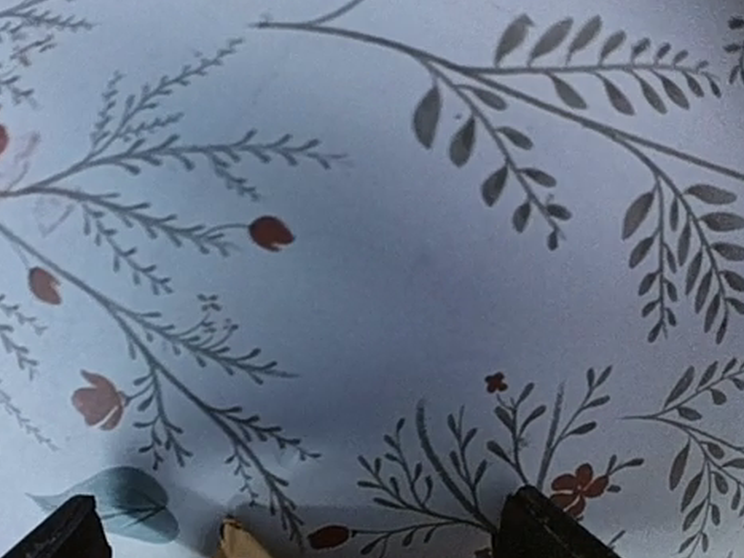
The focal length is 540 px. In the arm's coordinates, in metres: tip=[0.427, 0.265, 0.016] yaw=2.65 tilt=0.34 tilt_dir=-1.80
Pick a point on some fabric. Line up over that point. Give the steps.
Fabric: pixel (330, 206)
Spot straight below the gripper: (304, 514)
Gap right in the image ≈ 0.005 m
Gap up in the image ≈ 0.058 m
Image right, in the arm's axes = (cos(yaw), sin(yaw)) = (cos(2.65), sin(2.65)) = (-0.882, 0.472)
Image up, in the arm's axes = (-sin(yaw), cos(yaw)) = (-0.472, -0.882)
Move = gap right × image right + gap up × image up = 0.005 × (-0.882, 0.472) + 0.058 × (-0.472, -0.882) = (-0.032, -0.049) m
Target = tip + move = (0.427, 0.265) + (-0.032, -0.049) = (0.395, 0.216) m
Distance to move = √((-0.032)² + (-0.049)²) = 0.059 m
Lined up before moving (within 0.02 m)? 0.059 ≥ 0.02, so no
